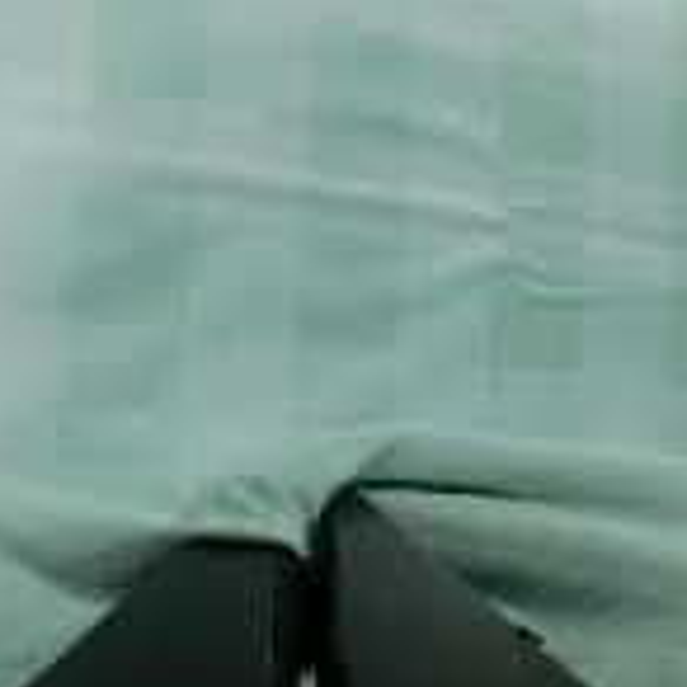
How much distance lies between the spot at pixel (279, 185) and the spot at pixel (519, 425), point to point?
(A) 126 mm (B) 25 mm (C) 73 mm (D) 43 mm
A
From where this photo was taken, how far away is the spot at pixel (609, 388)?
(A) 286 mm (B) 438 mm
B
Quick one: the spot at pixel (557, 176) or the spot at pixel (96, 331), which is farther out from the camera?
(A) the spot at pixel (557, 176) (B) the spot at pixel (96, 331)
A
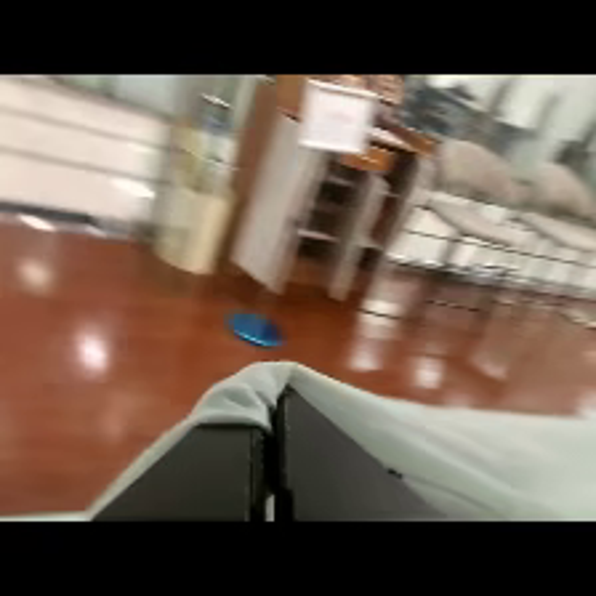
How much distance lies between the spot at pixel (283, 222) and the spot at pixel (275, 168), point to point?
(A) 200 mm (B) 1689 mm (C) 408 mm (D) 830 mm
A
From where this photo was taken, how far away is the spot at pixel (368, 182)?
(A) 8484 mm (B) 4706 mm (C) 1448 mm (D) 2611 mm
D
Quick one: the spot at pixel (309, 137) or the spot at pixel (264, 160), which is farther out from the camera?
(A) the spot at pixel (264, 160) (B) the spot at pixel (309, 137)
A
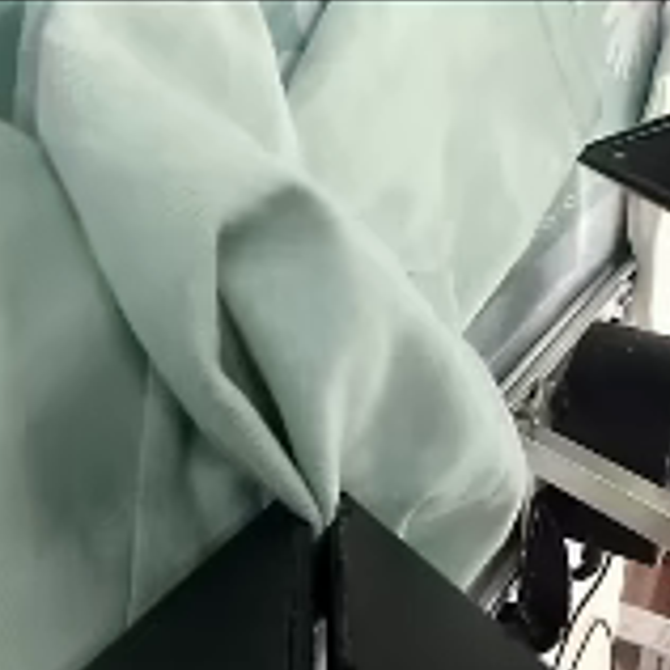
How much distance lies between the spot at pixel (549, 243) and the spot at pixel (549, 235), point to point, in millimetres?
6 mm
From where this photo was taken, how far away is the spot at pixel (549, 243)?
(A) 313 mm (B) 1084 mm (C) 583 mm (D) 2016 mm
C
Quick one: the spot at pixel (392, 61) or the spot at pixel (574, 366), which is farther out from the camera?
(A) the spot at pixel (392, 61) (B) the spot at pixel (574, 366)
B
